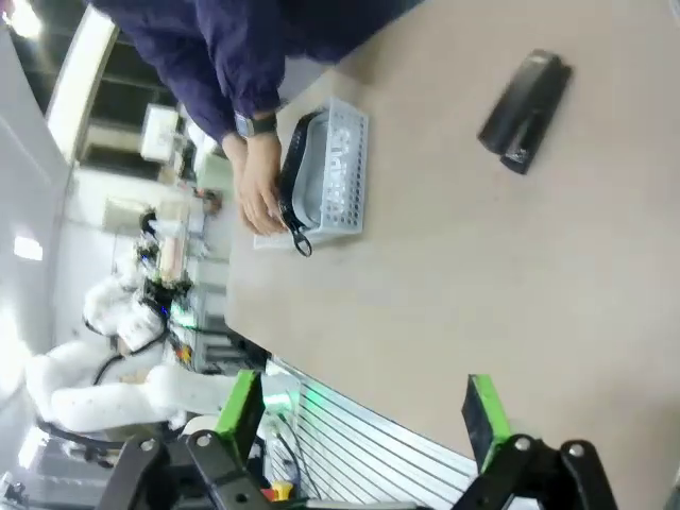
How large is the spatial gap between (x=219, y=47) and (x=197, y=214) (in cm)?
480.4

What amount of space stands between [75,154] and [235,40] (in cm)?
541.6

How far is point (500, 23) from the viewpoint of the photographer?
0.359 metres

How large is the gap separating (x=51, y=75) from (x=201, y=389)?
202.50 inches

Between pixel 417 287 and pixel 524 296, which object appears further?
pixel 417 287

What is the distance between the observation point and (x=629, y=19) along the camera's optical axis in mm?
223

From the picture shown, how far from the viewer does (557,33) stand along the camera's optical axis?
29.5 cm

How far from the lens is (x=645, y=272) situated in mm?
224

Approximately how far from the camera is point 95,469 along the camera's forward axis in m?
3.375

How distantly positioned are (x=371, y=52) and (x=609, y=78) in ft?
1.444

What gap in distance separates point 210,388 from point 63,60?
519.6cm

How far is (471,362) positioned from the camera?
1.197ft

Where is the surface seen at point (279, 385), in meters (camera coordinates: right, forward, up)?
(-0.168, 1.020, -0.339)

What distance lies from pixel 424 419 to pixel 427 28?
51.8 centimetres

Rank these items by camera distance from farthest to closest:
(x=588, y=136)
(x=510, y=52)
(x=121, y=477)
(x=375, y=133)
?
(x=375, y=133) → (x=510, y=52) → (x=588, y=136) → (x=121, y=477)

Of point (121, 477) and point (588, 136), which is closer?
point (121, 477)

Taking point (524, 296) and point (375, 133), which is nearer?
point (524, 296)

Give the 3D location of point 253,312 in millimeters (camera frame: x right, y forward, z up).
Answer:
(-220, 947, -127)

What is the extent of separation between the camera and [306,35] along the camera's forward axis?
67.9cm

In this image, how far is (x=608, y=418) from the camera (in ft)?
0.756

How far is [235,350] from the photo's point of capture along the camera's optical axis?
8.308 ft

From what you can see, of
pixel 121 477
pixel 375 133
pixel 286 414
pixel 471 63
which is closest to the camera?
pixel 121 477

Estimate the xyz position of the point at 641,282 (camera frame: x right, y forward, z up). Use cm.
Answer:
(22.6, 22.7, -1.5)
